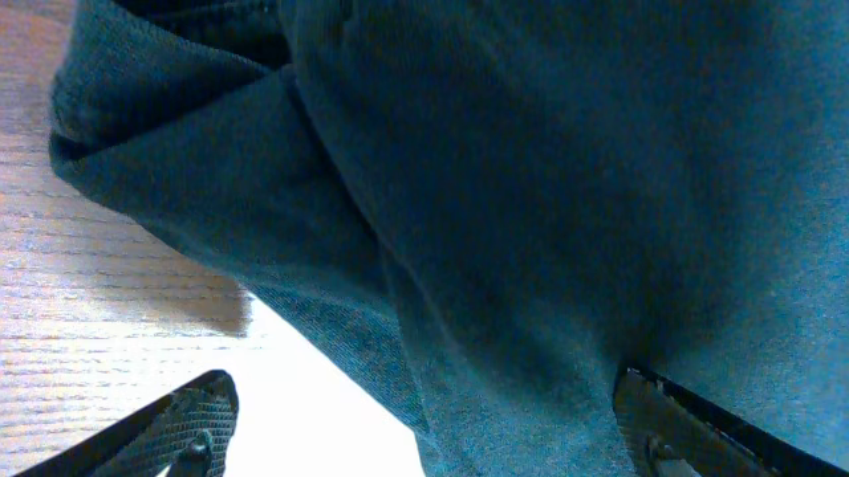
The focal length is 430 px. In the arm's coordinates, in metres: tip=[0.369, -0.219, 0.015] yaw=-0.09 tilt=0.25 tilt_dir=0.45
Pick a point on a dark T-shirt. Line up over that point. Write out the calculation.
Dark T-shirt: at (518, 186)
Where the gripper would land: (417, 372)
Gap right in the picture ≈ 0.021 m
Gap up in the picture ≈ 0.044 m
Picture right, in the arm's axes = (cos(yaw), sin(yaw)) = (cos(-0.09), sin(-0.09)) = (0.996, -0.090)
Picture up, in the arm's axes = (-sin(yaw), cos(yaw)) = (0.090, 0.996)
Move = gap right · picture right + gap up · picture up = 0.021 · (0.996, -0.090) + 0.044 · (0.090, 0.996) = (0.025, 0.042) m
Target = tip + move = (0.369, -0.219) + (0.025, 0.042) = (0.394, -0.177) m
Distance to move = √(0.025² + 0.042²) = 0.049 m
Lined up before the move (within 0.02 m)? 0.049 ≥ 0.02, so no
